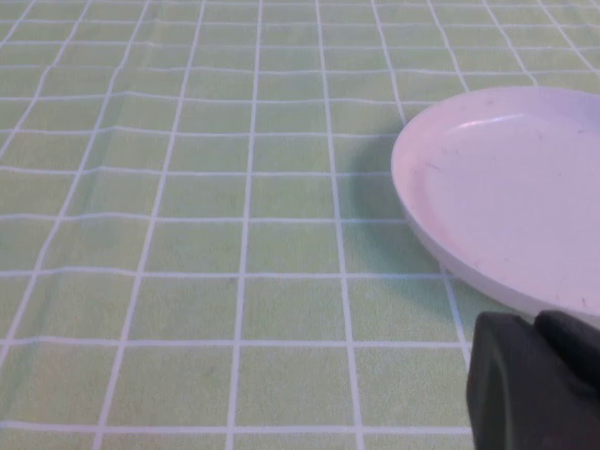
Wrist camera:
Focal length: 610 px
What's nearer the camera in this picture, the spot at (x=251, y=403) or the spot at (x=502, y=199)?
The spot at (x=251, y=403).

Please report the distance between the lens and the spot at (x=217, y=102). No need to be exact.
Around 40 cm.

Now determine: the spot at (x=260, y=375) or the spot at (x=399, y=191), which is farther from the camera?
The spot at (x=399, y=191).

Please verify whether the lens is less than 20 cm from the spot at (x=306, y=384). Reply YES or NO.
NO.

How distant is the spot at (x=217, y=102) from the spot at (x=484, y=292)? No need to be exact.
Around 22 cm.

